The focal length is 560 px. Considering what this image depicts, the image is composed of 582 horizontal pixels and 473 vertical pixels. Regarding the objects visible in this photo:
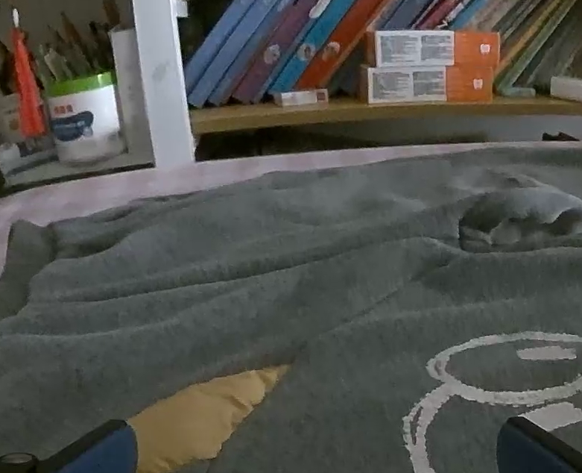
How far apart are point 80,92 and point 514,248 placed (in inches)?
19.74

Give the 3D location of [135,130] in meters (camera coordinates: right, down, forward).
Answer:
(-0.180, -0.124, 0.624)

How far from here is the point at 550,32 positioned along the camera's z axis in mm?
616

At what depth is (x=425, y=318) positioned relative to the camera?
0.768 ft

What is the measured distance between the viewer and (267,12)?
0.599 m

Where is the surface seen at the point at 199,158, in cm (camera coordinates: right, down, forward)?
(-10.1, -8.6, 60.6)

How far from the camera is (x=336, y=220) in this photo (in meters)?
0.359

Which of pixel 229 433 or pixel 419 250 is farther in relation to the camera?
pixel 419 250

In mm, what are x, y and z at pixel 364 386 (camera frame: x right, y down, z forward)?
(27, 56, 201)

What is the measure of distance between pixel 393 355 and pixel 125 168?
1.674 feet

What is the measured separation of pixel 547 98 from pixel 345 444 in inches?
22.75

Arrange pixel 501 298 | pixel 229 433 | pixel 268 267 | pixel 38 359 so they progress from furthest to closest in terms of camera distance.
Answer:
pixel 268 267 > pixel 501 298 > pixel 38 359 > pixel 229 433

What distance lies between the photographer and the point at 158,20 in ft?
1.669

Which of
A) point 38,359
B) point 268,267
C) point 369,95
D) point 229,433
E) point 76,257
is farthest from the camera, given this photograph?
point 369,95

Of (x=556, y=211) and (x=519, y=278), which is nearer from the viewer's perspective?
(x=519, y=278)

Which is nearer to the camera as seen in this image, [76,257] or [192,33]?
[76,257]

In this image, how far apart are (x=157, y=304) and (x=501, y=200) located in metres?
0.182

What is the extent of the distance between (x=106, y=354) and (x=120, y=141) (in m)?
0.459

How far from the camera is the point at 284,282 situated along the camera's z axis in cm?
25.6

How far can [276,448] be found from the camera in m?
0.175

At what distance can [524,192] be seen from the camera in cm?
28.3

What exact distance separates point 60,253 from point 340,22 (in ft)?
1.418

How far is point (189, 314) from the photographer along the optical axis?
23.8 centimetres
